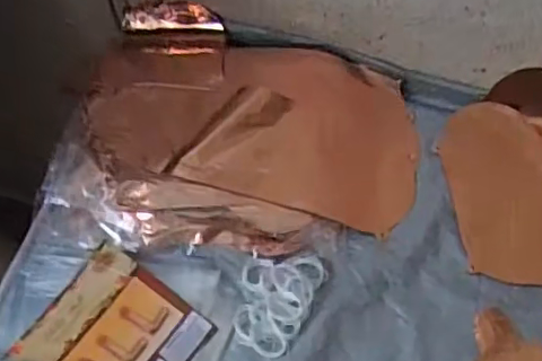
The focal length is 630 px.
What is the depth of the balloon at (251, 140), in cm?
73.3
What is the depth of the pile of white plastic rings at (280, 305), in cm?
67.9
